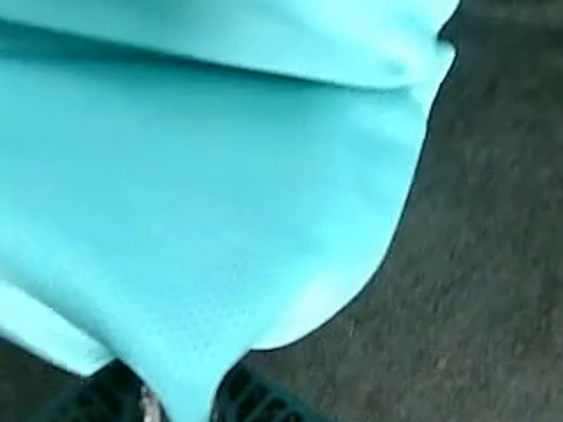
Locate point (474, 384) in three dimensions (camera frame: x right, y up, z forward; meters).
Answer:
(0.048, -0.043, 0.198)

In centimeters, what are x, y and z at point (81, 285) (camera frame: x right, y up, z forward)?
(-3.4, -1.3, 13.3)

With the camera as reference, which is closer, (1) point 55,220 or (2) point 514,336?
(1) point 55,220

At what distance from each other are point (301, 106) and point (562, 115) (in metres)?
0.06

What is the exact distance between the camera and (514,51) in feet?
0.56

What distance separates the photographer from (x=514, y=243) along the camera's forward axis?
18.5cm

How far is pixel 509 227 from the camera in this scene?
18.4cm

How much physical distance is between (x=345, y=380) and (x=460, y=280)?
3.7cm

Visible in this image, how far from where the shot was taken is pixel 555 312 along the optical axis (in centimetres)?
19.2

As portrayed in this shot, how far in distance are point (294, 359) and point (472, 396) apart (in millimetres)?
46

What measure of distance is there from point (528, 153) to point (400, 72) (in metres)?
0.04

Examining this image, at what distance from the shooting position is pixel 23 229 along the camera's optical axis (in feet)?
0.45

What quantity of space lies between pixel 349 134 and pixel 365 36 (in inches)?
0.74

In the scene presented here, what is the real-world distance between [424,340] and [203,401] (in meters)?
0.08

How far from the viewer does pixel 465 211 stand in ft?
0.60

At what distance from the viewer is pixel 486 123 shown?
176mm

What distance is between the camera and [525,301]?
19.1 cm

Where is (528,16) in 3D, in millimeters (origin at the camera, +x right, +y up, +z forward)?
(51, 40, 169)

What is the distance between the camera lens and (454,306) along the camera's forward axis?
190 millimetres
